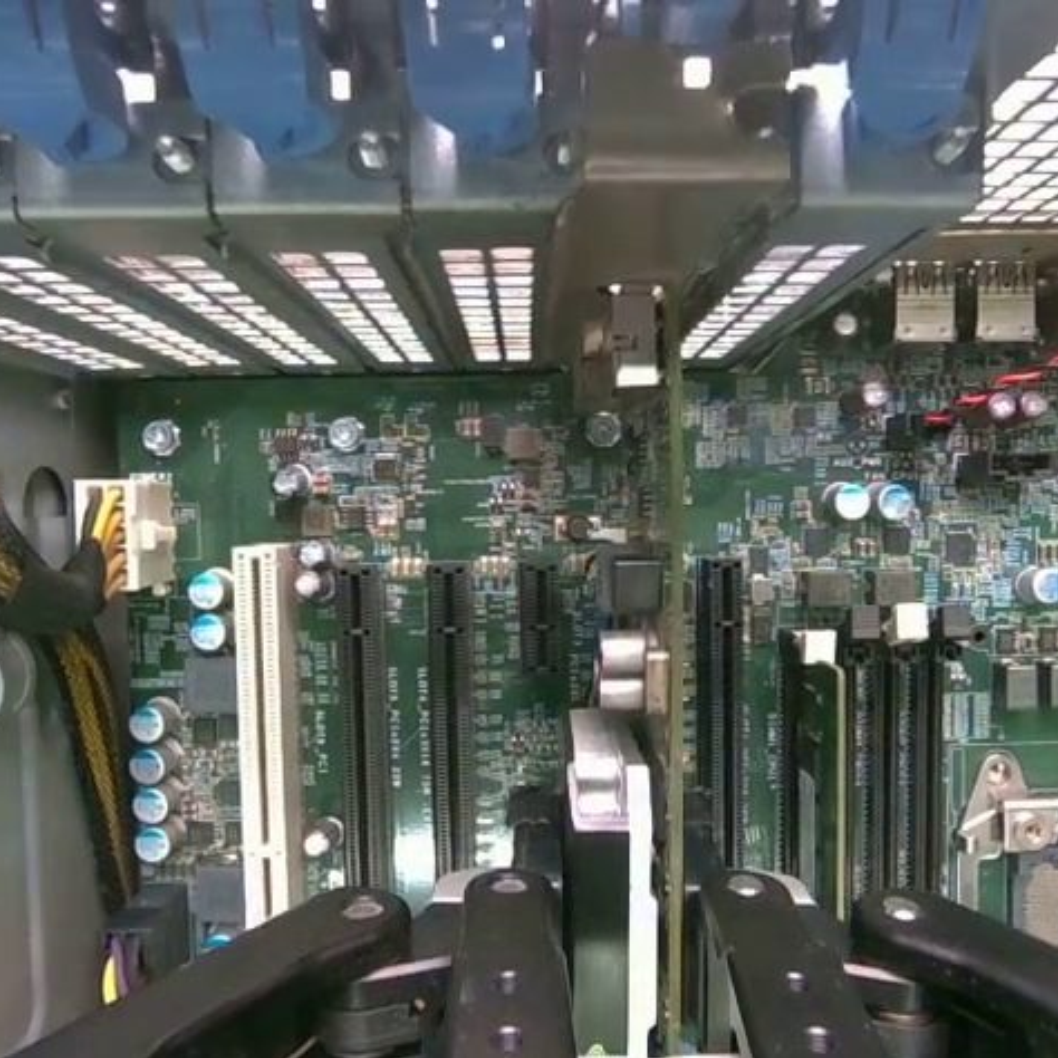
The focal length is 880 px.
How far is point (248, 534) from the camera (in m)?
0.200
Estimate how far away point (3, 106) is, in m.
0.080
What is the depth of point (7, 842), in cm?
16.7
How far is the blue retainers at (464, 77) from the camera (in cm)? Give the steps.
Physical size ≈ 1.2 cm
Endpoints: (407, 82), (536, 72)
Apparent size = sqrt((536 - 407)^2 + (82 - 72)^2) = 129 px
Depth = focal length * physical size / apparent size = 880 * 1.2 / 129 = 8.2 cm
